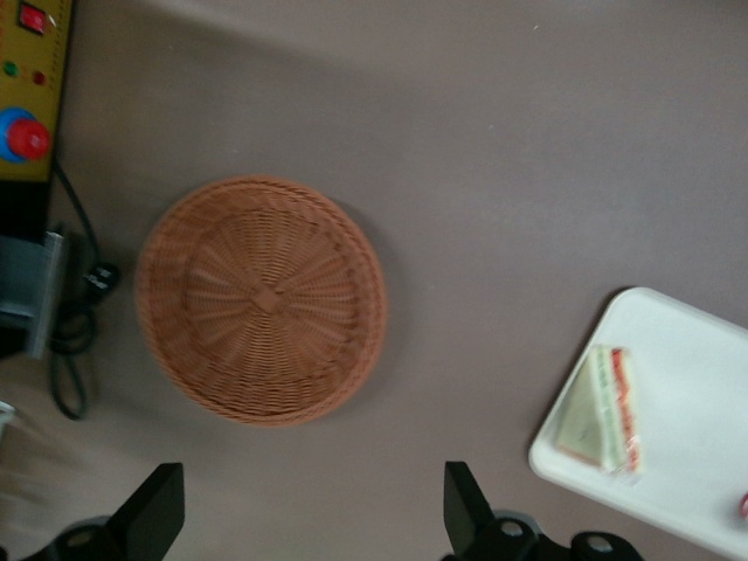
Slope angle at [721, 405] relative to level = 0°
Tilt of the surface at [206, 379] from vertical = 48°
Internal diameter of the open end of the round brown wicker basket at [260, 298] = 27.4cm
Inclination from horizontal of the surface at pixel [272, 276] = 1°
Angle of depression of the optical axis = 80°
